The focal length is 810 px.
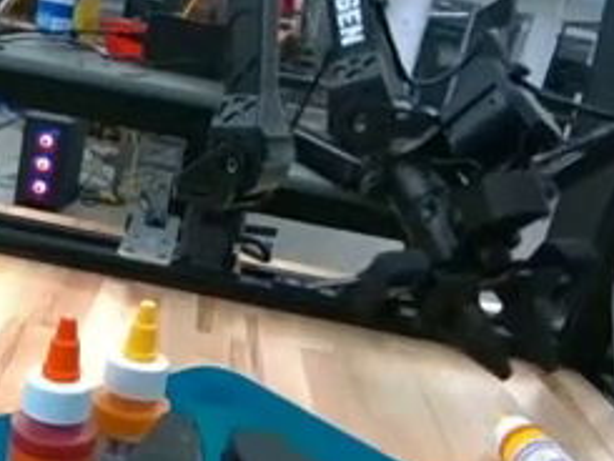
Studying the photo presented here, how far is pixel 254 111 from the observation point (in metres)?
0.714

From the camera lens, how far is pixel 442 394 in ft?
2.545

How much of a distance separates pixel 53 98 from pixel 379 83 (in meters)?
0.936

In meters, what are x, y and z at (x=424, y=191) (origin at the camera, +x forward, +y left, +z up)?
(0.679, -0.089, 0.029)

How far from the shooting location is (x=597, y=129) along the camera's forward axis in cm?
99.1

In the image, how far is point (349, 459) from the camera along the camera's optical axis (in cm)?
40.0

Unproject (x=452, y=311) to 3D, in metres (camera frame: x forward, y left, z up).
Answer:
(0.700, -0.115, -0.069)

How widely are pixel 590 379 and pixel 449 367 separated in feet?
0.694

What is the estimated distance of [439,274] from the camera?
0.681 meters

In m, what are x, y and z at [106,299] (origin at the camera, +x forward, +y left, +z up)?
(0.792, 0.201, -0.068)

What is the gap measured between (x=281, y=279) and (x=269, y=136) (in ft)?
0.871

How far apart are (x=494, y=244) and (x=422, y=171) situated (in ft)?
0.269

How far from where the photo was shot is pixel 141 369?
346 mm

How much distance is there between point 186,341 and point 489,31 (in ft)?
1.168

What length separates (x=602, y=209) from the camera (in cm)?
99.5

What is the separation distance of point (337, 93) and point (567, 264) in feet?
0.738

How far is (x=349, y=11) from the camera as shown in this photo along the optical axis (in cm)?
70.1

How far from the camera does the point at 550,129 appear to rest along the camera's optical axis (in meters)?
0.643
